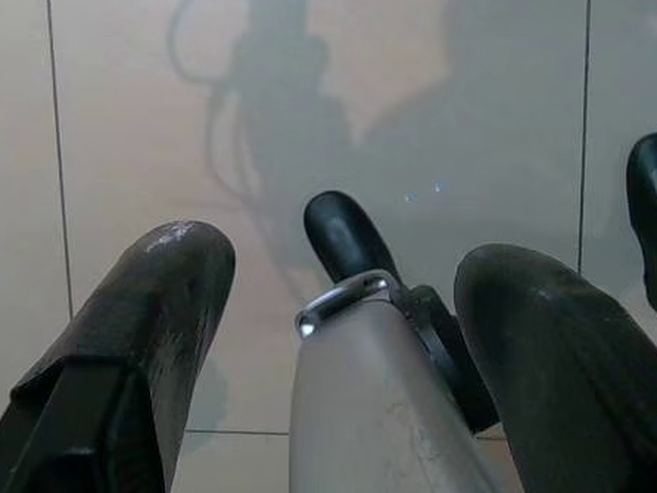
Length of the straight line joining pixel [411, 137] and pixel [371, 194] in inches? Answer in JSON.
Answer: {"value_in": 3.0}
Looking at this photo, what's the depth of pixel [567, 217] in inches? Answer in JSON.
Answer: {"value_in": 25.7}
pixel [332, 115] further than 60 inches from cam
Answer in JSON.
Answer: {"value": false}
